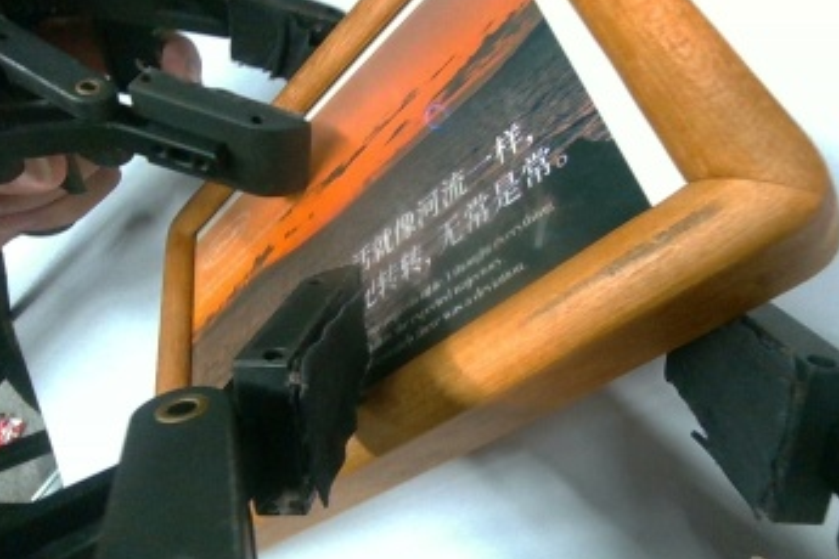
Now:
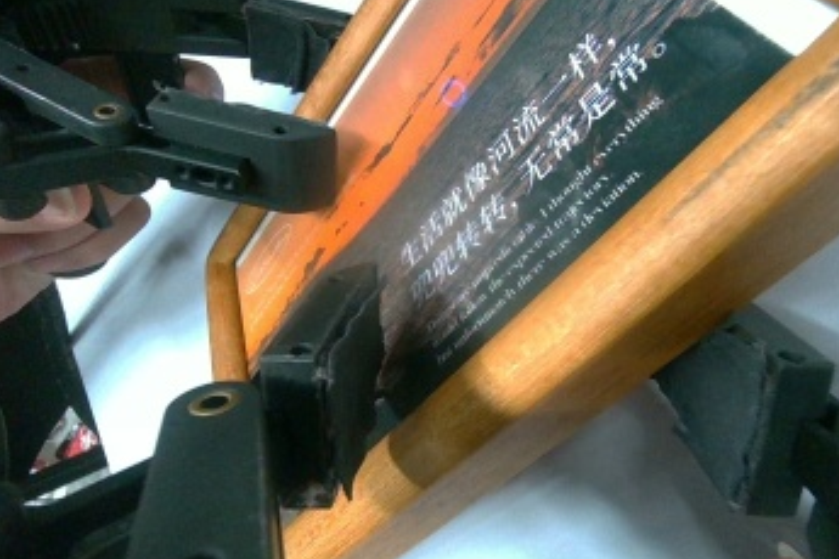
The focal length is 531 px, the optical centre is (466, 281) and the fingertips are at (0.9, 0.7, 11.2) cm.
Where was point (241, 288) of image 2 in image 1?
[199, 261]
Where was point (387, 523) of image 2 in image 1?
[343, 483]
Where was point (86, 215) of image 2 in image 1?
[61, 182]
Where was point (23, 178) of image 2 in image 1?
[2, 146]
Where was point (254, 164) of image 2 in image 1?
[230, 149]
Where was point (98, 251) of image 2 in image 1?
[68, 212]
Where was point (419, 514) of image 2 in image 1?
[374, 475]
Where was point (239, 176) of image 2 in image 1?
[215, 159]
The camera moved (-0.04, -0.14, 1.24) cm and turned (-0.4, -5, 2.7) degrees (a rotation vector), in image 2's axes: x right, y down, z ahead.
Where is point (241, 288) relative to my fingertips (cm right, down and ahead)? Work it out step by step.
Same point in image 1: (199, 261)
Lens distortion: small, but there's too little parallax to triangulate reliably
Estimated depth ≈ 16.7 cm
Right of the camera = (x - centre x) × depth / focal length = (241 - 466) × 16.7 / 531 = -7.1 cm
Down from the camera = (y - centre y) × depth / focal length = (288 - 281) × 16.7 / 531 = 0.2 cm
Offset = (right, down, depth) - fingertips = (-7.1, 0.2, 16.7) - (0.9, 0.7, 11.2) = (-8.0, -0.5, 5.5) cm
Is that point where the fingertips would close? no
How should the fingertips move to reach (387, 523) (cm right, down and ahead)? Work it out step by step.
Same point in image 1: (343, 483)
Lens distortion: small
With the camera's turn undone = (343, 483) rotated by (0.4, 5, -2.7) degrees = (401, 480)
Shift in y = 480 - 523 = -43 px
Pixels from centre = 480 - 281 = 199 px
Depth = (focal length × move down - pixels from centre × move ahead) / shift = (531 × (-0.14) - 199 × 1.24) / (-43) = (-74.34 - 246.76) / (-43) = -321.1 / (-43) = 7.5 cm
Right of the camera = (x - centre x) × depth / focal length = (387 - 466) × 7.5 / 531 = -1.1 cm
Down from the camera = (y - centre y) × depth / focal length = (523 - 281) × 7.5 / 531 = 3.4 cm
Offset = (right, down, depth) - fingertips = (-1.1, 3.4, 7.5) - (0.9, 0.7, 11.2) = (-2.0, 2.7, -3.7) cm
Is that point where the fingertips would close? maybe
